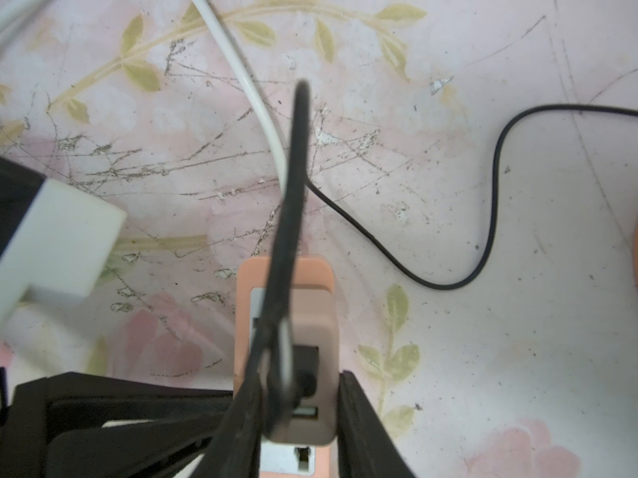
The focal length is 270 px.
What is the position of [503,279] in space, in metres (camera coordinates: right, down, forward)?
(0.104, 0.022, 0.163)

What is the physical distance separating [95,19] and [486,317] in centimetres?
30.2

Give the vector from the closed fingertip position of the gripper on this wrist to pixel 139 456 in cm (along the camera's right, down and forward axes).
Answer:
(-5.0, 1.6, -1.4)

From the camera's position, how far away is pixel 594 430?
163mm

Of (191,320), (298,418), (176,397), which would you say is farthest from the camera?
(191,320)

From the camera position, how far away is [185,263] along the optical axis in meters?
0.162

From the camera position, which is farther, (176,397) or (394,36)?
(394,36)

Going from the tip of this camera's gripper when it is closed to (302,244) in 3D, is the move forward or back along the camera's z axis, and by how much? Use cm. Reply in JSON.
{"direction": "forward", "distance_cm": 6.7}

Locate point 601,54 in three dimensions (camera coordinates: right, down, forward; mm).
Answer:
(158, -98, 164)

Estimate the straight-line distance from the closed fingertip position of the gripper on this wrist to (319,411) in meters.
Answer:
0.018

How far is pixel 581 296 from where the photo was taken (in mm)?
163

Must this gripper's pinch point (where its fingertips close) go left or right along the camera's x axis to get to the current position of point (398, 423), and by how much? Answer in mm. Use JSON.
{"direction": "right", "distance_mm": 53}

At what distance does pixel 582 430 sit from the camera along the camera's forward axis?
6.40 inches

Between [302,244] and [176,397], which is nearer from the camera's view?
[176,397]

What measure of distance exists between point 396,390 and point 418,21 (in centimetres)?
20.4

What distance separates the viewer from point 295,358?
0.081 m

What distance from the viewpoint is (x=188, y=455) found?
0.100 m

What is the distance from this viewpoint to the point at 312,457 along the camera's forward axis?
0.294ft

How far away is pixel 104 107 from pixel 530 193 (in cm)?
26.7

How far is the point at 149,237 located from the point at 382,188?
0.486ft

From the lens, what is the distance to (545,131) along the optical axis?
164 mm

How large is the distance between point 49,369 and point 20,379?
22 mm

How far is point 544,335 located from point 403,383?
3.24 inches

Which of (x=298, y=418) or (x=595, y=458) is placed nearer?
(x=298, y=418)

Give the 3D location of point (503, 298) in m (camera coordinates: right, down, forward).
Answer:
(0.104, 0.032, 0.163)

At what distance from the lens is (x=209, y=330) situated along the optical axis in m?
0.162

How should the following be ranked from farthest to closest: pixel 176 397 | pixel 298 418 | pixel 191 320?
pixel 191 320 → pixel 176 397 → pixel 298 418
